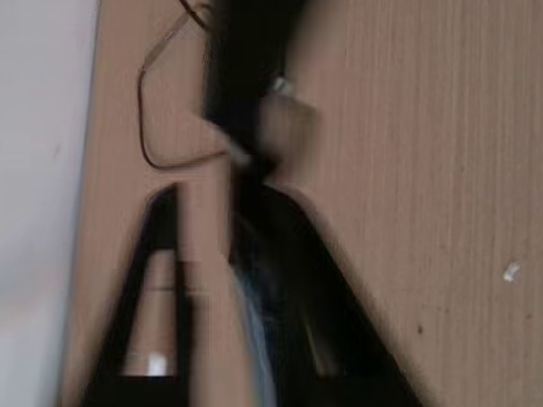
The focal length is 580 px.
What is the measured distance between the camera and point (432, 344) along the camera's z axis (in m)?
0.384

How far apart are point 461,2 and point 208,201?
0.771 feet

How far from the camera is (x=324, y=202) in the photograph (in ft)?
1.438

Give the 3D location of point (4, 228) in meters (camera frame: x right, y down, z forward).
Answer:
(-0.247, 0.023, 0.499)

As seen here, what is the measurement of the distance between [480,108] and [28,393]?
44.8 cm

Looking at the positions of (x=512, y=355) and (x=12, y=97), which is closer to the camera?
(x=512, y=355)

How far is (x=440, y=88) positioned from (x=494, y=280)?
132 mm

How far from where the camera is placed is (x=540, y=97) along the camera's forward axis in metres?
0.383

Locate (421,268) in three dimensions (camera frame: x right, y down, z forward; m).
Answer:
(0.095, 0.043, 0.397)

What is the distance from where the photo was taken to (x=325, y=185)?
1.449ft

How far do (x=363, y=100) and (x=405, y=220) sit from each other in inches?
3.76

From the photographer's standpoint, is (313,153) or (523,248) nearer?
(523,248)

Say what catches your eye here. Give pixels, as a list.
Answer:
- dark blurred bar [263,31]

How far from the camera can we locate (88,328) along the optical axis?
52.4cm

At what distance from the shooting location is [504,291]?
371mm

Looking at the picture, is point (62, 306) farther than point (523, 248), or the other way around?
point (62, 306)

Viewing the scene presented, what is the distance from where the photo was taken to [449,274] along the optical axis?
388mm

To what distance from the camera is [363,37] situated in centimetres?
45.2
